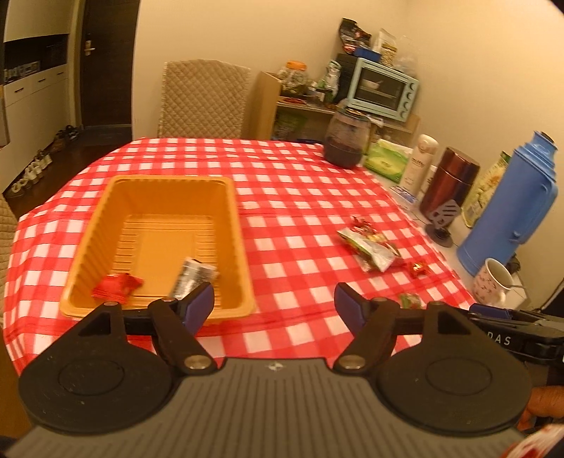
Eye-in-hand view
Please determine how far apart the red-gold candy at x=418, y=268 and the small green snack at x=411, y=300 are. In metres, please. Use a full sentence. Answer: From the red-gold candy at x=418, y=268 to the small green snack at x=411, y=300 it is 0.086 metres.
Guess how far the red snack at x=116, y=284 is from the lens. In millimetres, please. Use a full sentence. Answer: Seen from the camera, the red snack at x=116, y=284 lies at a depth of 273 millimetres.
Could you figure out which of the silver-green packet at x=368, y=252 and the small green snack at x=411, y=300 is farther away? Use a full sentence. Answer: From the camera's viewpoint, the farther of the silver-green packet at x=368, y=252 and the small green snack at x=411, y=300 is the silver-green packet.
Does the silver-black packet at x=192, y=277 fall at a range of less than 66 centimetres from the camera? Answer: Yes
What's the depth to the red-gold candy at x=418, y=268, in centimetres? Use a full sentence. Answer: The range from the camera to the red-gold candy at x=418, y=268 is 43.1 centimetres.
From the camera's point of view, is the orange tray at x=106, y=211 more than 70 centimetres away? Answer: No
